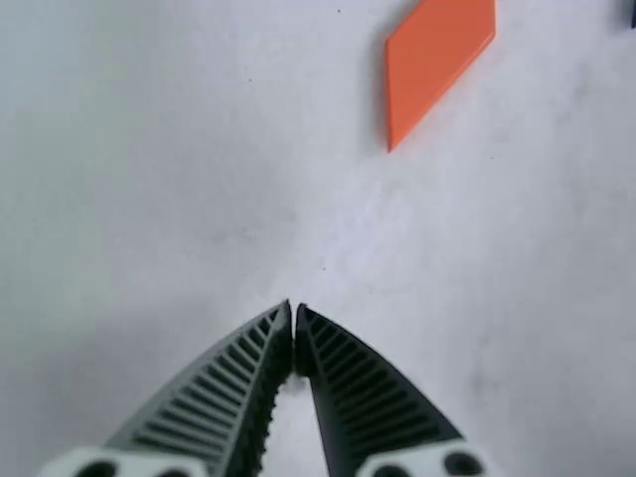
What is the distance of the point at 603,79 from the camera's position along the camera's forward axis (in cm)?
14.7

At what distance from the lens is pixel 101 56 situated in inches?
6.17

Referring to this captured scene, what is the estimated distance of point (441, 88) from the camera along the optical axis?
0.460 feet

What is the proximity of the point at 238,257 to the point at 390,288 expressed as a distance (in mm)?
54

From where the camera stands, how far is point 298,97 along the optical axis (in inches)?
6.02

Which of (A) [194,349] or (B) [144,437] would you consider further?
(A) [194,349]

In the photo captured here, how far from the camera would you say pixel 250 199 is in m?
0.15

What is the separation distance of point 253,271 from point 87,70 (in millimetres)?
91

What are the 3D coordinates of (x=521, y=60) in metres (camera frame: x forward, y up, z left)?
(0.148, 0.059, -0.067)

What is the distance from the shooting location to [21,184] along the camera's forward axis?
160mm

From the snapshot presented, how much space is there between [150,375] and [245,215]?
0.07 m

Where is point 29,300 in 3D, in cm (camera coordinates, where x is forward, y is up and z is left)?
(16.2, -2.1, 10.4)

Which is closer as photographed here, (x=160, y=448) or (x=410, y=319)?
(x=160, y=448)

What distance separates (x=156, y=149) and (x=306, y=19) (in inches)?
2.67

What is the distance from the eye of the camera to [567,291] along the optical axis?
0.15 meters

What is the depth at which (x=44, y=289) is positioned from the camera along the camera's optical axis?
6.34 inches

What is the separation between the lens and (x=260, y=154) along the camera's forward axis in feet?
0.51

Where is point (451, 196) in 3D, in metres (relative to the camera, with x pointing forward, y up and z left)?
(0.151, 0.015, -0.045)

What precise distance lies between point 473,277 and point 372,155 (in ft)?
0.18

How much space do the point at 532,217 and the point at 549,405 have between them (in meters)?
0.06
